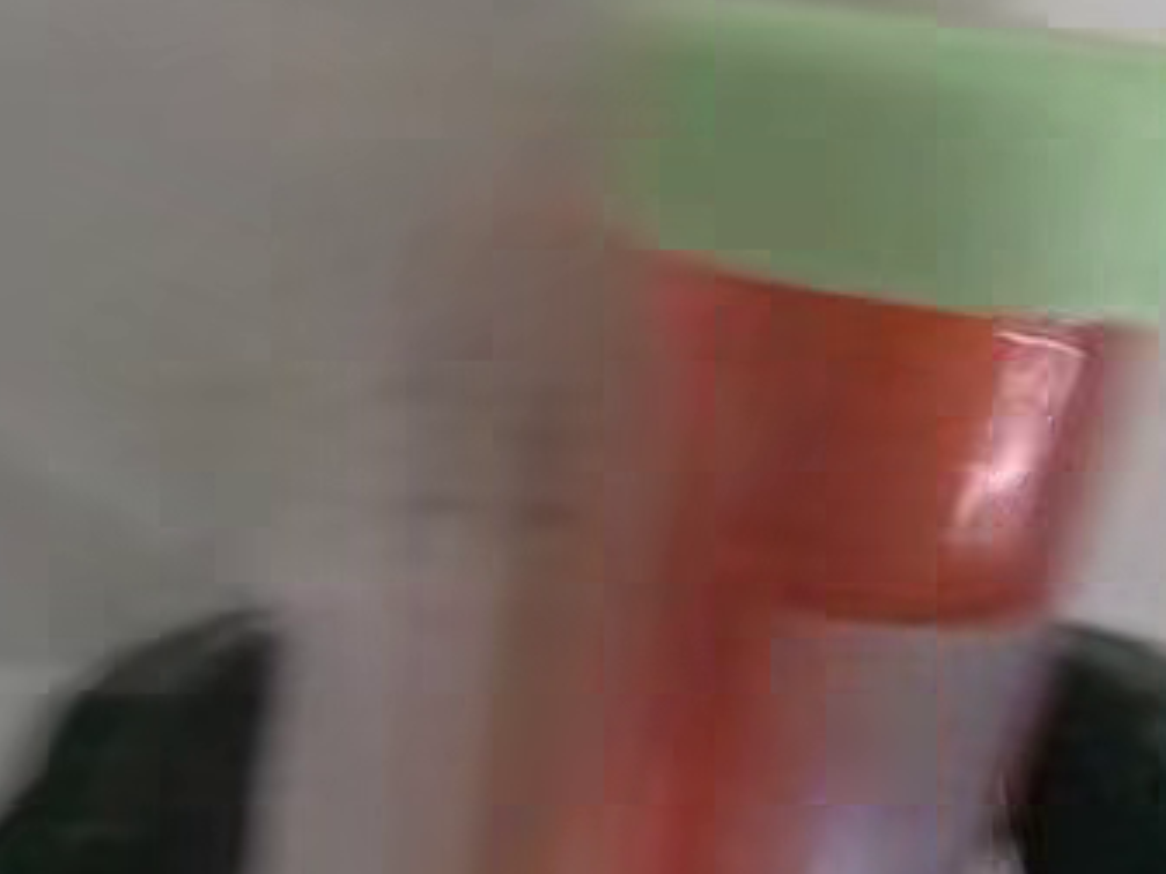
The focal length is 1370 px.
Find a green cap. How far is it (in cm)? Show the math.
Position in the image: (827, 147)
Endpoints: (920, 304), (953, 28)
Span in pixels = √((953 − 920)² + (304 − 28)²) = 278 px
True span ≈ 1.4 cm
Depth = focal length × true span / span in pixels = 1370 × 1.4 / 278 = 6.9 cm
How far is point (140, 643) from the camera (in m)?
0.101
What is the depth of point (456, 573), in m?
0.101
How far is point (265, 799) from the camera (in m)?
0.103
